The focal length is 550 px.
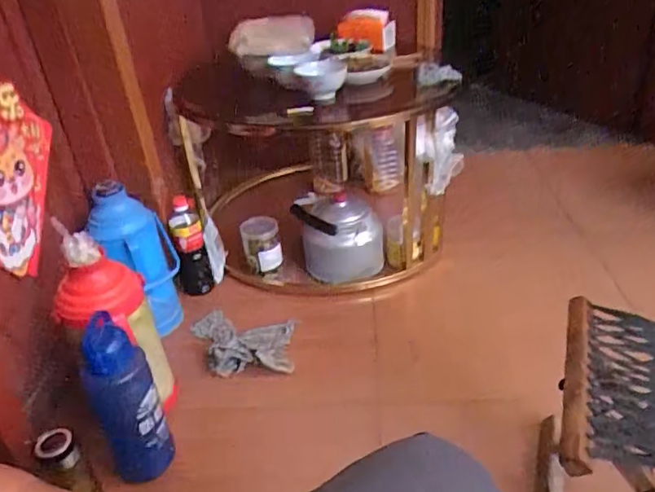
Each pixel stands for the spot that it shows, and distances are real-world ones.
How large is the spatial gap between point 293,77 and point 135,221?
43.8 centimetres

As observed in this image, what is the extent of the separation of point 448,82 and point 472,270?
48.7cm

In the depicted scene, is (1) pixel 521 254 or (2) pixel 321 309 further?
(1) pixel 521 254

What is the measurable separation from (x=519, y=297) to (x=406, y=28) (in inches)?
30.46

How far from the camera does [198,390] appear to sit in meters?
1.152

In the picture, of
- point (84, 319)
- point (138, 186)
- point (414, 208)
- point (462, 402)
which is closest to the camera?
point (84, 319)

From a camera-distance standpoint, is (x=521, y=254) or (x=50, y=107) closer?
(x=50, y=107)

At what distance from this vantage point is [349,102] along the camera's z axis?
118.4cm

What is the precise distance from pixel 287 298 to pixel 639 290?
3.084ft

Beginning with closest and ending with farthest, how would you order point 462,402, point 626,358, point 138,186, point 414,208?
point 626,358
point 462,402
point 138,186
point 414,208

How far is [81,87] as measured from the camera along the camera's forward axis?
1.101 meters

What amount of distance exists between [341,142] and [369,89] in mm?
351

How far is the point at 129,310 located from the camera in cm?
95.8

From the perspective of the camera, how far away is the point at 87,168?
46.95 inches

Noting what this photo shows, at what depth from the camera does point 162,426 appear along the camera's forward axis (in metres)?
0.924

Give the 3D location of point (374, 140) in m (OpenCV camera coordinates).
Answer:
(0.132, -0.296, 1.534)

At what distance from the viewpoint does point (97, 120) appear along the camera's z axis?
114.1 cm

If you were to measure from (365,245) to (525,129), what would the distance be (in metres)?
1.053

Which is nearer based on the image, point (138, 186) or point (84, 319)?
point (84, 319)

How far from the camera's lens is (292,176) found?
178.6 centimetres

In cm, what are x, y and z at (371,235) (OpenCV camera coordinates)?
(10.7, -2.5, 132.0)

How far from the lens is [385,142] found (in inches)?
61.68

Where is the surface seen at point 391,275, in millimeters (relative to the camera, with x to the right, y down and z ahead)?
(159, 74, 1354)
